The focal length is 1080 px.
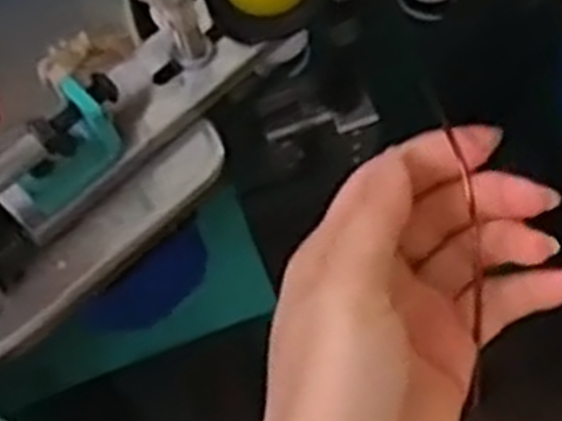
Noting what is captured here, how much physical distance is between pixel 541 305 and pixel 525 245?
0.89 inches

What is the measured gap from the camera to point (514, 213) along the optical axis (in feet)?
1.219

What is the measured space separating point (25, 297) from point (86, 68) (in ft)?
0.298

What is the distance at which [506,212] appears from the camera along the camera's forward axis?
37.1 centimetres

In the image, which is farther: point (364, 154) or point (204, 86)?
point (364, 154)

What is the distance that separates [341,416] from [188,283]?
0.225 metres

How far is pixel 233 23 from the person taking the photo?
434mm

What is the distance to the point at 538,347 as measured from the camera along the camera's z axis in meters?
1.111

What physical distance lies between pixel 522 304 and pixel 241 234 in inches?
11.13

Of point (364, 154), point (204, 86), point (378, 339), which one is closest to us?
point (378, 339)

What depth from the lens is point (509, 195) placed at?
0.371 m

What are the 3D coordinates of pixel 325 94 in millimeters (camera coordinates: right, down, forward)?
(24, -63, 591)

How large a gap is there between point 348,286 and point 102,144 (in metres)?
0.128

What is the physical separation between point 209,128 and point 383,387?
0.155m

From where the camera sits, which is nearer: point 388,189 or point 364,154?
point 388,189

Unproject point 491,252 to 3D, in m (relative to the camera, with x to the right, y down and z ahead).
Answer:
(0.072, 0.014, 0.365)

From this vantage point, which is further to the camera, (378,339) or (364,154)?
(364,154)

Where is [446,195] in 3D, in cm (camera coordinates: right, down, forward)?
(5.9, -0.5, 38.3)

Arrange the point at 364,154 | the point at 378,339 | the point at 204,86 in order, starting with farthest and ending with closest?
the point at 364,154 → the point at 204,86 → the point at 378,339

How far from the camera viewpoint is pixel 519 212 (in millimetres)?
370

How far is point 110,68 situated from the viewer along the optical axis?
40.7 cm

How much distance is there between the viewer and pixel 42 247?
0.418 meters

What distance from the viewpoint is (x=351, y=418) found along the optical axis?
32.0 centimetres
